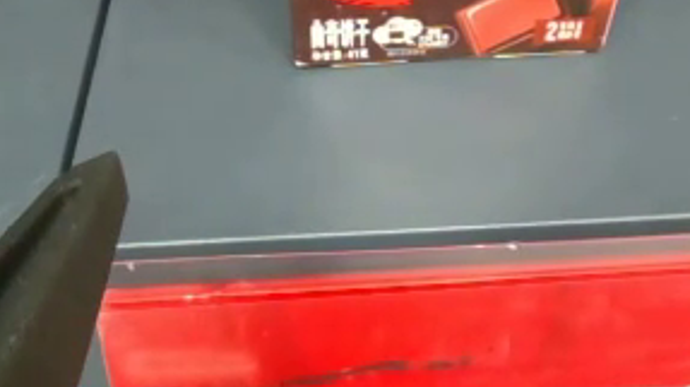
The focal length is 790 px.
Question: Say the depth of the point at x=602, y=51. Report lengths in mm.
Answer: 223 mm.

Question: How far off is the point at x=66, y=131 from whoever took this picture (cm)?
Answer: 20.9 cm.

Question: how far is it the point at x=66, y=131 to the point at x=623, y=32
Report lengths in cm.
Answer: 15.9 cm.

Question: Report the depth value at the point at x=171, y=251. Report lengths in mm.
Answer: 182 mm.

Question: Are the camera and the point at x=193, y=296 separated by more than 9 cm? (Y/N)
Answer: Y.

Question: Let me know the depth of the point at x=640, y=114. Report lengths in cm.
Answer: 20.7 cm.

